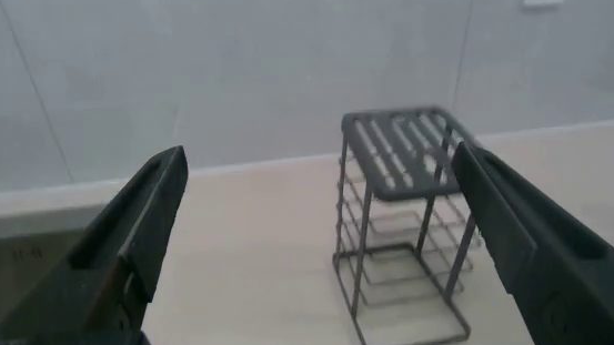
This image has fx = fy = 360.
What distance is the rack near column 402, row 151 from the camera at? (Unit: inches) ~12.8 inches
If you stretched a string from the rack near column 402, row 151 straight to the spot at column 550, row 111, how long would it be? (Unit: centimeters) ~72.3 centimeters
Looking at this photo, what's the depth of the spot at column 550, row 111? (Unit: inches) ~33.5 inches
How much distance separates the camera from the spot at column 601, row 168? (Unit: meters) ~0.739 meters
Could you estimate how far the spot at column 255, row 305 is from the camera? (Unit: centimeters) ~43.9 centimeters
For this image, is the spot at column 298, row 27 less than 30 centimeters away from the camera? No
